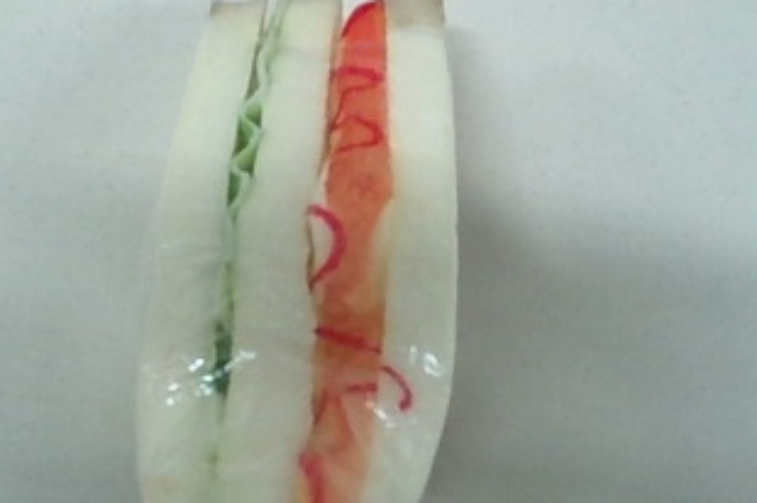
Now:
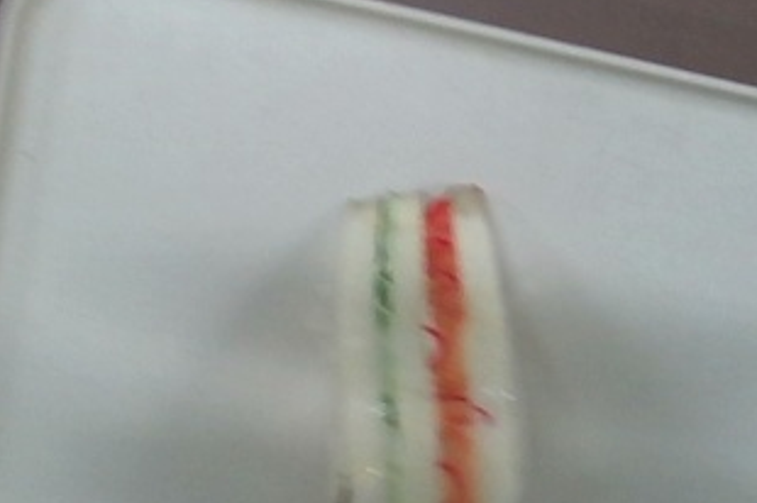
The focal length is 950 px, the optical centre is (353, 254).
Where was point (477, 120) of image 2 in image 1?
out of view
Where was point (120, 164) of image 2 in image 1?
out of view
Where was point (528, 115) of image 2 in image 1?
out of view
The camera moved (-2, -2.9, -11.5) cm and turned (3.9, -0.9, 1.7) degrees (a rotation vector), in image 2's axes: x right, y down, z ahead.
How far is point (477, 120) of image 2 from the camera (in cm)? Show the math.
Same point in image 1: out of view, so can't triangulate
Depth by eye: about 32.7 cm
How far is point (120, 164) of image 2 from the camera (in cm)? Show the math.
Same point in image 1: out of view, so can't triangulate
Depth by eye: about 33.3 cm
